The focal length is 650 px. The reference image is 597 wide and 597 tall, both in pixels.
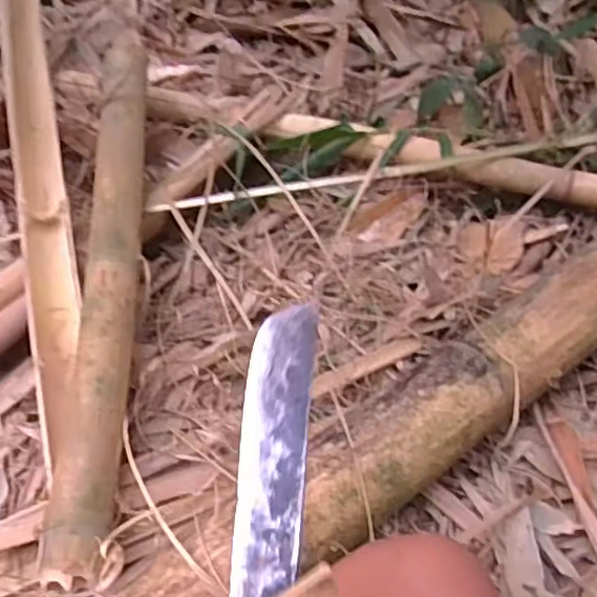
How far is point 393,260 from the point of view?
3.076 ft

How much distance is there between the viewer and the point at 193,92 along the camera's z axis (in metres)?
1.14

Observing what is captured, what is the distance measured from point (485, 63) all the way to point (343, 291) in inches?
20.01

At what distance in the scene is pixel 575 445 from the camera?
0.73 metres

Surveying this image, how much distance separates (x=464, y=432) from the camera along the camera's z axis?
2.268ft

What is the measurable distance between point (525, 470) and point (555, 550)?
123 millimetres

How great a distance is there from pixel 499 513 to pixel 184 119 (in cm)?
75.8

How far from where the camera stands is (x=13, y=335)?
0.82 m

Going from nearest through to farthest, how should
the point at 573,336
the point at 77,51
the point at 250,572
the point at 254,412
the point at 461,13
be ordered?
the point at 250,572, the point at 254,412, the point at 573,336, the point at 77,51, the point at 461,13

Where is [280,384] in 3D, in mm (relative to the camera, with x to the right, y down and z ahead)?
(-11, 52, 389)

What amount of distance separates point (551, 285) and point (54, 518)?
0.61m

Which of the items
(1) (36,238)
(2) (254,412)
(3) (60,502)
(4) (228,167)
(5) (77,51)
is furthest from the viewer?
(5) (77,51)

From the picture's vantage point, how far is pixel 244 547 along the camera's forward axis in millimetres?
348

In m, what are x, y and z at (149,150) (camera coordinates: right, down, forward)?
(-0.241, -0.238, 1.085)

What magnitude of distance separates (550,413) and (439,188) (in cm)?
40.3

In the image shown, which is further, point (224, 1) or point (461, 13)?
point (461, 13)

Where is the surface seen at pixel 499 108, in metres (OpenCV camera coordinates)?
(0.371, -0.346, 1.212)

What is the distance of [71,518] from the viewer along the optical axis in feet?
2.05

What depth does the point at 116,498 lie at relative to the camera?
67.8 centimetres

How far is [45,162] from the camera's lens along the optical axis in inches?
35.64

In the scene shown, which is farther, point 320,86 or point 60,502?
point 320,86

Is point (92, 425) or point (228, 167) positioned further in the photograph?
point (228, 167)

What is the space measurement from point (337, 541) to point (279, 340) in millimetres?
308
